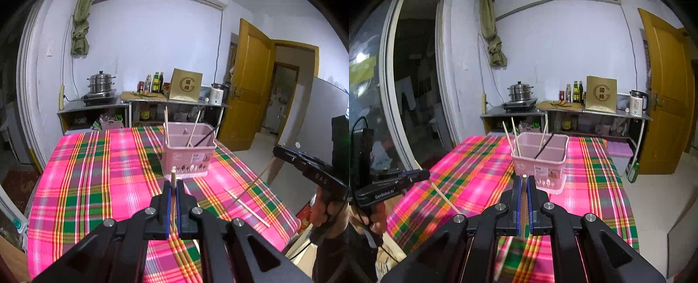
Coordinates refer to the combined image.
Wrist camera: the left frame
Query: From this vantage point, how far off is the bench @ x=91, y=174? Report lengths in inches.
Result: Estimated at 14.1in.
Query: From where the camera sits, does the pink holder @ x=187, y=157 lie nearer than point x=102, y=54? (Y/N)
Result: Y
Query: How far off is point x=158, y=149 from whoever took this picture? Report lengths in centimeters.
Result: 52.7cm, roughly.
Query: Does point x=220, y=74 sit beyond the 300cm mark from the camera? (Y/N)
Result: N
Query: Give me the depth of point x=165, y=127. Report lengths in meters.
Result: Close to 0.363m.
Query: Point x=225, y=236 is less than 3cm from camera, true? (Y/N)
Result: N
